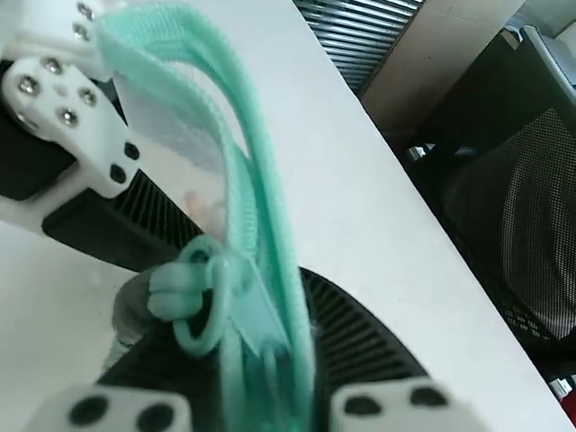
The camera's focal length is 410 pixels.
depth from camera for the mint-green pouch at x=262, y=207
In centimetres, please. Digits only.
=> 11.0
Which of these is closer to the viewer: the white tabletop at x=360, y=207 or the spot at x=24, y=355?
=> spot at x=24, y=355
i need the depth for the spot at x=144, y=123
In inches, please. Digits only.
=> 14.1
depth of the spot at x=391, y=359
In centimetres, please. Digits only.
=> 9.3
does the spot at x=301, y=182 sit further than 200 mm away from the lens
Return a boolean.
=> True
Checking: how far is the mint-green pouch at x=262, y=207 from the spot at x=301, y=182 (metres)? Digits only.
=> 0.329
